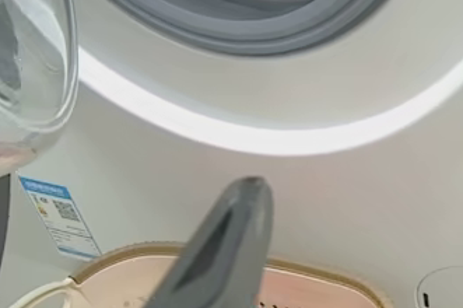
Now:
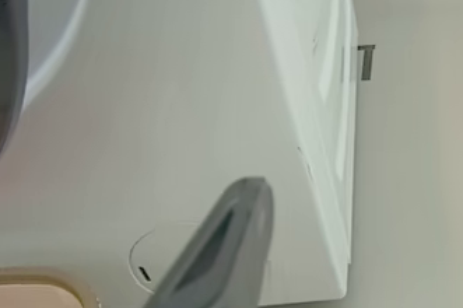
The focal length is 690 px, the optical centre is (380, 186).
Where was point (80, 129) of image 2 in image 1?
[428, 162]
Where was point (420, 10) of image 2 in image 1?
out of view
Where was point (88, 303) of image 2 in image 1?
out of view
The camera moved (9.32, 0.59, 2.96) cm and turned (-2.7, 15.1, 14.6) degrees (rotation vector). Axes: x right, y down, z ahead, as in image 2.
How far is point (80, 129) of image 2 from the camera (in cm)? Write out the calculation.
In image 1: (428, 162)
Lens distortion: small
Without the rotation = (428, 162) rotated by (2.7, -15.1, -14.6) degrees = (234, 141)
Disparity in x = 234 - 80 = 154 px
Pixels from centre = 234 - 380 = -146 px
Depth = (focal length * move right - pixels from centre * move ahead) / disparity = (690 * 9.32 - (-146) * 2.96) / 154 = (6430.8 - (-432.16)) / 154 = 6862.96 / 154 = 44.6 cm
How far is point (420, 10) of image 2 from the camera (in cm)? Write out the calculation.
In image 1: out of view, so can't triangulate
Depth by eye: about 98.7 cm
